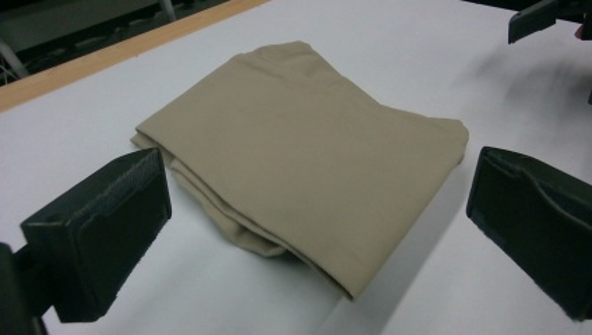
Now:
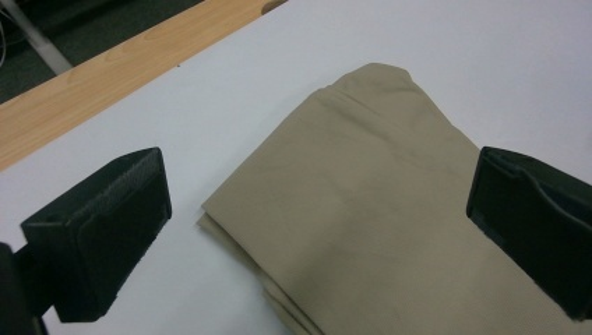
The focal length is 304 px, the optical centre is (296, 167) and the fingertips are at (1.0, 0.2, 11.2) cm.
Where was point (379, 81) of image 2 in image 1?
[285, 49]
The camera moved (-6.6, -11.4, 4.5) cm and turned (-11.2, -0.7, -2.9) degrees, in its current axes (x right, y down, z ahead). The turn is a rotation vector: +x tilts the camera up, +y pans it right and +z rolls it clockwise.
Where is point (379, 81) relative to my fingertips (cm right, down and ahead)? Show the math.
Match in image 1: (285, 49)
Lens distortion: small
Corrected for the turn = (285, 49) rotated by (11.2, 0.7, 2.9) degrees = (296, -26)
Parallax in y = -26 - 81 = -107 px
Pixels from centre = -26 - 167 = -193 px
Depth = (focal length · move down - pixels from centre · move ahead) / parallax = (304 · (-11.4) - (-193) · 4.5) / (-107) = (-3465.6 - (-868.5)) / (-107) = -2597.1 / (-107) = 24.3 cm
Right of the camera = (x - centre x) · depth / focal length = (379 - 296) · 24.3 / 304 = 6.6 cm
Down from the camera = (y - centre y) · depth / focal length = (81 - 167) · 24.3 / 304 = -6.9 cm
From the fingertips = (right, down, depth) - fingertips = (6.6, -6.9, 24.3) - (1.0, 0.2, 11.2) = (5.6, -7.1, 13.1) cm
Would closing now pinch that exact spot? no
